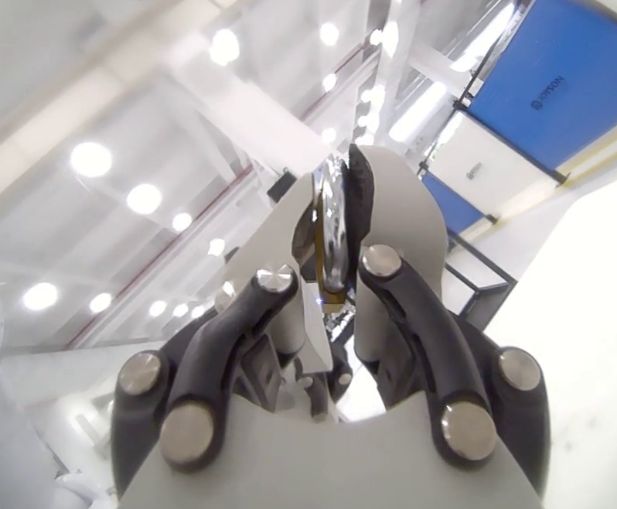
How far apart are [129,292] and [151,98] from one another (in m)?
3.420

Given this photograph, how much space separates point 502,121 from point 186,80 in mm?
2833

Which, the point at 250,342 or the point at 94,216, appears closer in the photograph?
the point at 250,342

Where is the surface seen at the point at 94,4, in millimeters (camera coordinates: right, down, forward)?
(-1889, -2144, 2953)

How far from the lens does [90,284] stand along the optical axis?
5.589m

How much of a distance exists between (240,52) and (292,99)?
4.445ft

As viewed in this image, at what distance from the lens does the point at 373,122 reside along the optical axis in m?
6.478

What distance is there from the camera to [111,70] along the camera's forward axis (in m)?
2.980

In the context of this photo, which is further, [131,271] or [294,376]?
[131,271]

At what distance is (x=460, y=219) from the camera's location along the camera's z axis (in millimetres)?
4087

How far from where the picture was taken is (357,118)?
256.77 inches

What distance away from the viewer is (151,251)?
19.699ft

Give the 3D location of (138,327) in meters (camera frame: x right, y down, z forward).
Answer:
(-2.948, 1.227, 7.047)

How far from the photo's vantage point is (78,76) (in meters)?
2.993

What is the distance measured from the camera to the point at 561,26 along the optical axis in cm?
180.4

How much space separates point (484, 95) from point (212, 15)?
2.414 meters

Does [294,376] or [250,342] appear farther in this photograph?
[294,376]

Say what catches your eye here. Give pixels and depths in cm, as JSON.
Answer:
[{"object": "padlock", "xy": [333, 243], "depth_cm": 11.8}]
